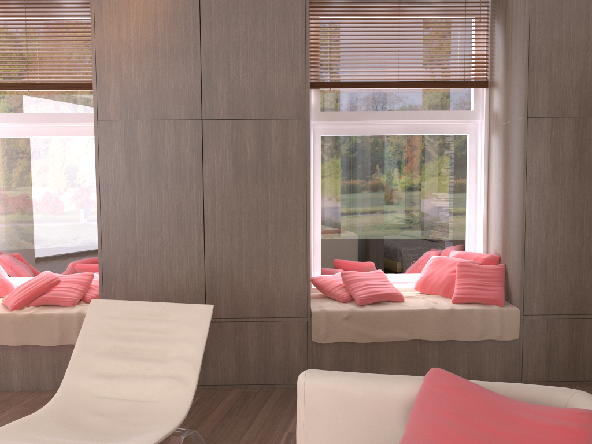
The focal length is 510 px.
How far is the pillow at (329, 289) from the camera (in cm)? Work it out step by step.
Endpoints: (311, 278), (353, 299)
True size ≈ 35.3 cm
Apparent size = √((353 - 311)² + (299 - 278)²) = 47 px
Depth = focal length · true size / apparent size = 510 · 35.3 / 47 = 383.0 cm
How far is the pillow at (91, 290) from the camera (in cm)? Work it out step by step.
Endpoints: (98, 273), (84, 301)
True size ≈ 23.9 cm
Apparent size = √((98 - 84)² + (301 - 273)²) = 31 px
Depth = focal length · true size / apparent size = 510 · 23.9 / 31 = 393.2 cm
